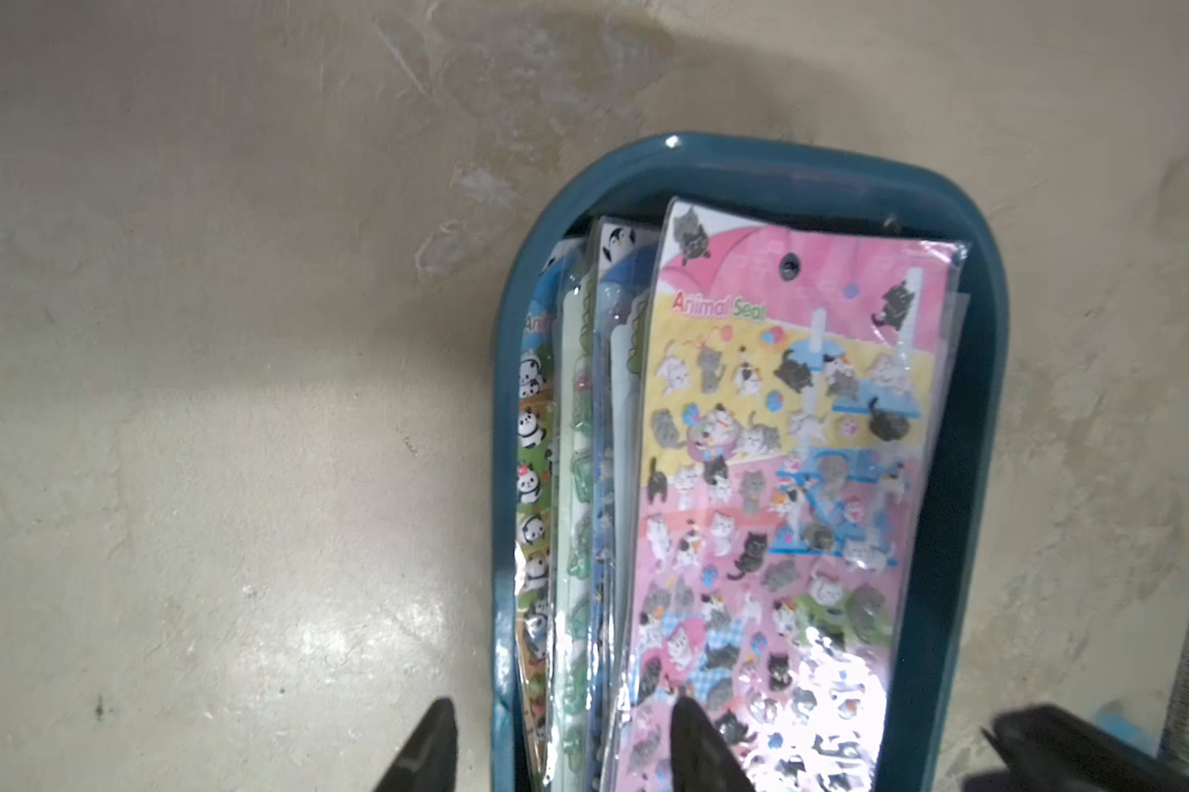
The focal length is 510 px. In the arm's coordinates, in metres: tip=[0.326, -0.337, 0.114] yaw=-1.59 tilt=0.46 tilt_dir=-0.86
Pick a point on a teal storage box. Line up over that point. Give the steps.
Teal storage box: at (789, 184)
Where the gripper would land: (478, 540)
Gap right in the image ≈ 0.075 m
Gap up in the image ≈ 0.103 m
Image right, in the arm's axes = (cos(yaw), sin(yaw)) = (cos(-1.59), sin(-1.59)) = (-0.019, -1.000)
Image up, in the arm's axes = (-sin(yaw), cos(yaw)) = (1.000, -0.019)
Move = gap right · image right + gap up · image up = 0.075 · (-0.019, -1.000) + 0.103 · (1.000, -0.019) = (0.102, -0.077) m
Goal = tip + move = (0.326, -0.337) + (0.102, -0.077) = (0.428, -0.414) m
Distance to move = √(0.102² + (-0.077)²) = 0.128 m
Lined up before moving (within 0.02 m)? 0.128 ≥ 0.02, so no
